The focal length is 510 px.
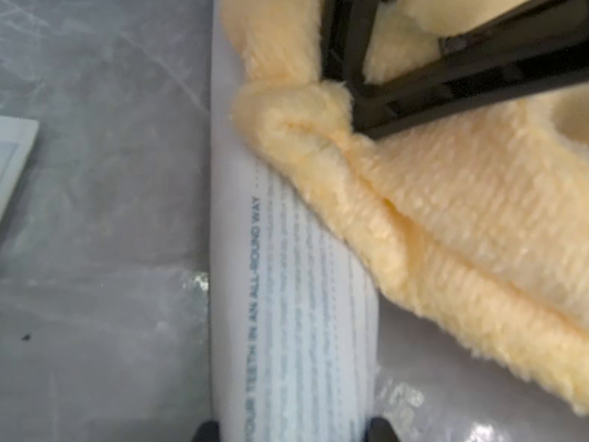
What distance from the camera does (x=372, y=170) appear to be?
0.104 meters

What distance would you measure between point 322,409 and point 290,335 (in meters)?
0.013

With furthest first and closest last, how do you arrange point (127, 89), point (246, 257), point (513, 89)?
point (127, 89) > point (246, 257) > point (513, 89)

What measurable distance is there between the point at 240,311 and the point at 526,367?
0.178 ft

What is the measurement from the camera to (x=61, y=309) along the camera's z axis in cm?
10.6

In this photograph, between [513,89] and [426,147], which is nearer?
[513,89]

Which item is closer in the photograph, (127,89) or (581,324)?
(581,324)

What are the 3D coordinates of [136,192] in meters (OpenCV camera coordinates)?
(-0.036, -0.006, 0.115)

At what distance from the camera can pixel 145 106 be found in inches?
4.77

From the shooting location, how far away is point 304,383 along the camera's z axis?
0.300 ft

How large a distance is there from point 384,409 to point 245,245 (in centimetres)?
4.5

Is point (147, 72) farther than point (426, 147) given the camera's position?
Yes

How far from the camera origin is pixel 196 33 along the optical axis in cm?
13.0

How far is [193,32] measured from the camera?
130mm

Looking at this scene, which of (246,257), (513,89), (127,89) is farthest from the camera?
(127,89)

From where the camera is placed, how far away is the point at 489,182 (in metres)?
0.095

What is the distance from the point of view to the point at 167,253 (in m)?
0.112

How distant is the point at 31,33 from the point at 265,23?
6.0cm

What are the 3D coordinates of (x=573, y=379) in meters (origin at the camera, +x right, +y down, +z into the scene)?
(0.051, 0.026, 0.094)

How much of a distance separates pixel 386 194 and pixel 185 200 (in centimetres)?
4.6

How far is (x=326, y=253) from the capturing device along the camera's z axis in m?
0.102

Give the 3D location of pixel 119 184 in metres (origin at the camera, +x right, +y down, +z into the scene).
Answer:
(-0.040, -0.008, 0.115)

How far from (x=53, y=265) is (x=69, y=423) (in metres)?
0.029
